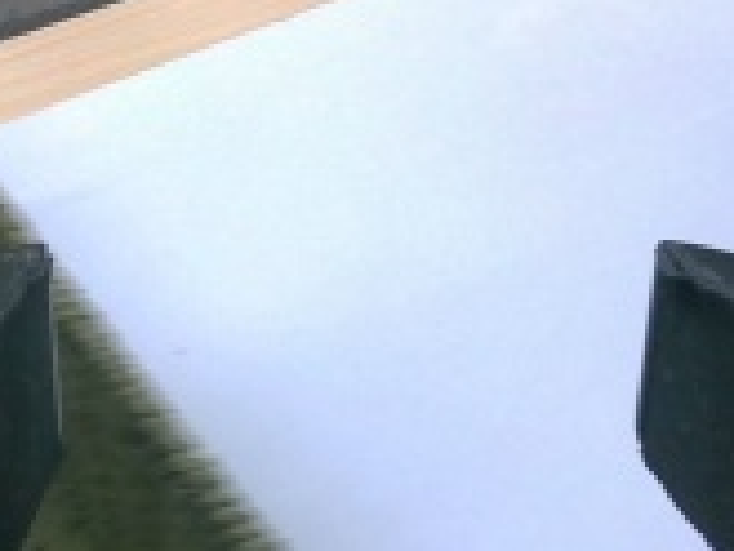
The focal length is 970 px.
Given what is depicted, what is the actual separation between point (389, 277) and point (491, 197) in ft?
0.216

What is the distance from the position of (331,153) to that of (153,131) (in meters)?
0.082

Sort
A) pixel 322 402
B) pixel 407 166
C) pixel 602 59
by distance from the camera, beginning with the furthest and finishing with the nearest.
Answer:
1. pixel 602 59
2. pixel 407 166
3. pixel 322 402

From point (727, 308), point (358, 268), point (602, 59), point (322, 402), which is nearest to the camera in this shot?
point (727, 308)

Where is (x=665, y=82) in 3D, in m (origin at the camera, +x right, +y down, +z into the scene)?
(0.143, -0.094, 0.481)

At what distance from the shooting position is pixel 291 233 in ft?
1.282

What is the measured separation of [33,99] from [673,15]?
33.6 centimetres

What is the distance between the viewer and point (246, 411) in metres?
0.329

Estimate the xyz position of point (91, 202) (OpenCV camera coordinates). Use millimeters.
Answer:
(-116, -31, 395)

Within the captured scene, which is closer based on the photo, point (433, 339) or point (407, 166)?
point (433, 339)

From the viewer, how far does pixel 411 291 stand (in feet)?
1.228

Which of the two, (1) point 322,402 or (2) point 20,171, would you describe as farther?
(2) point 20,171

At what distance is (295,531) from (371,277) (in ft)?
0.368

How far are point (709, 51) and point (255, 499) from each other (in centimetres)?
34.2

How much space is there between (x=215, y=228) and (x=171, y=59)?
0.464 ft

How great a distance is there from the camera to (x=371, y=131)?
44.0 cm

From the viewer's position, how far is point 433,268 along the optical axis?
383 millimetres

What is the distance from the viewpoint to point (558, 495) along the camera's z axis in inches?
12.50

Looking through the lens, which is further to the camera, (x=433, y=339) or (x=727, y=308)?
(x=433, y=339)

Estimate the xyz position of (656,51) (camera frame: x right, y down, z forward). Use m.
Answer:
(0.145, -0.114, 0.501)

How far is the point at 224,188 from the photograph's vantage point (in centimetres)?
40.6

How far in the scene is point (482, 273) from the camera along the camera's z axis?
38.3cm

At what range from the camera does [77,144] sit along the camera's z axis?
1.378 ft
